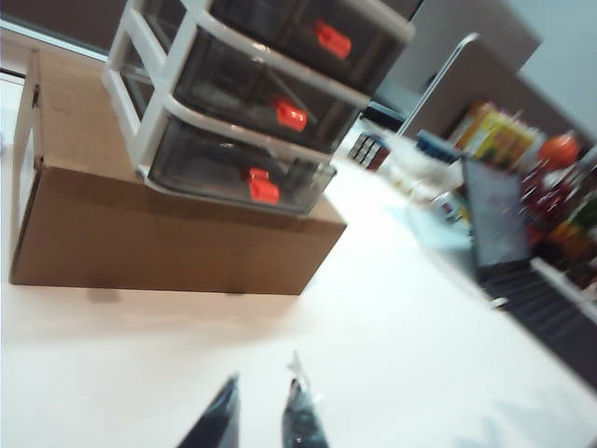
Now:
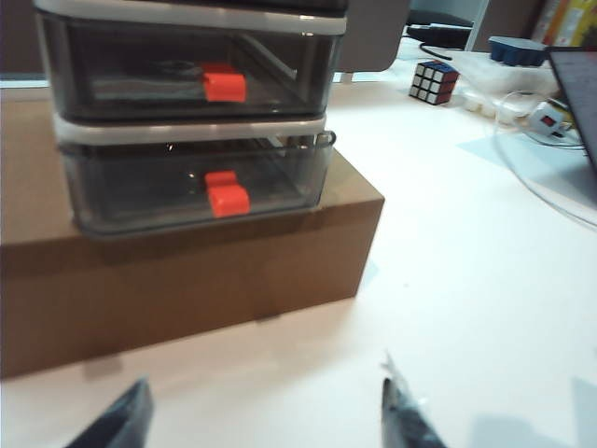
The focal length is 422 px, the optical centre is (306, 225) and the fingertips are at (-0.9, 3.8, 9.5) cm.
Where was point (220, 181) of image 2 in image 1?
[259, 177]
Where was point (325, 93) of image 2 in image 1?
[336, 140]
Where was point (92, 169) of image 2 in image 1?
[181, 140]
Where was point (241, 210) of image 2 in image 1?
[271, 201]
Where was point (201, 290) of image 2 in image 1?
[200, 255]
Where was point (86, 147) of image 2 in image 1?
[185, 124]
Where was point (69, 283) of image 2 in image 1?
[116, 218]
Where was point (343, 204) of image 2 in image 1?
[320, 221]
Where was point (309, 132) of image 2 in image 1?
[318, 161]
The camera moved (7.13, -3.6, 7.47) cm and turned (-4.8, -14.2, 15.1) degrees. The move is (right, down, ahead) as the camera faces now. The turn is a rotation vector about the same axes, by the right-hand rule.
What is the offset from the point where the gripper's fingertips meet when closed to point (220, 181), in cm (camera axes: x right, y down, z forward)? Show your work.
Same point in image 1: (259, 177)
Lens distortion: small
Without the rotation = (259, 177) rotated by (4.8, 14.2, -15.1) degrees = (347, 141)
Shift in x = 347 - 220 = 127 px
Pixels from centre = 347 - 306 = 41 px
Depth = (focal length · move right - pixels from centre · move ahead) / shift = (422 · 7.13 - 41 · 7.47) / 127 = (3008.86 - 306.27) / 127 = 2702.59 / 127 = 21.3 cm
Right of the camera = (x - centre x) · depth / focal length = (220 - 306) · 21.3 / 422 = -4.3 cm
Down from the camera = (y - centre y) · depth / focal length = (181 - 225) · 21.3 / 422 = -2.2 cm
From the fingertips = (right, down, depth) - fingertips = (-4.3, -2.2, 21.3) - (-0.9, 3.8, 9.5) = (-3.4, -6.0, 11.8) cm
If I closed now, would that point be between the fingertips? no
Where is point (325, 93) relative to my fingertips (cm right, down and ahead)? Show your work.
Same point in image 1: (336, 140)
Lens distortion: small
Without the rotation = (336, 140) rotated by (4.8, 14.2, -15.1) degrees = (416, 79)
Shift in x = 416 - 325 = 91 px
Pixels from centre = 416 - 306 = 110 px
Depth = (focal length · move right - pixels from centre · move ahead) / shift = (422 · 7.13 - 110 · 7.47) / 91 = (3008.86 - 821.7) / 91 = 2187.16 / 91 = 24.0 cm
Right of the camera = (x - centre x) · depth / focal length = (325 - 306) · 24.0 / 422 = 1.1 cm
Down from the camera = (y - centre y) · depth / focal length = (93 - 225) · 24.0 / 422 = -7.5 cm
From the fingertips = (right, down, depth) - fingertips = (1.1, -7.5, 24.0) - (-0.9, 3.8, 9.5) = (2.0, -11.3, 14.5) cm
If I closed now, would that point be between the fingertips? no
